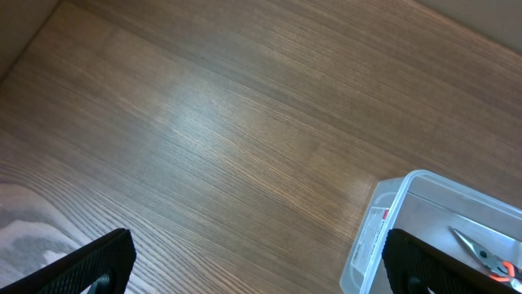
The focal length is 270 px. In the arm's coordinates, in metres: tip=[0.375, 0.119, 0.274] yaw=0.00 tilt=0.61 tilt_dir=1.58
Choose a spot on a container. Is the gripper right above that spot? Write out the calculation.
Container: pixel (421, 203)
Spot straight below the gripper: (261, 201)
Offset right in the picture: about 0.229 m
Offset up in the picture: about -0.002 m
Picture right, in the arm's axes = (cos(yaw), sin(yaw)) = (cos(0.00), sin(0.00)) = (1.000, 0.000)
Picture up, in the arm's axes = (-sin(yaw), cos(yaw)) = (0.000, 1.000)
Move = offset right * picture right + offset up * picture up = 0.229 * (1.000, 0.000) + (-0.002) * (0.000, 1.000) = (0.229, -0.002) m
New position = tip + move = (0.375, 0.119) + (0.229, -0.002) = (0.604, 0.117) m
Distance to move = sqrt(0.229^2 + (-0.002)^2) = 0.229 m
Lined up (within 0.02 m)? 0.229 >= 0.02, so no
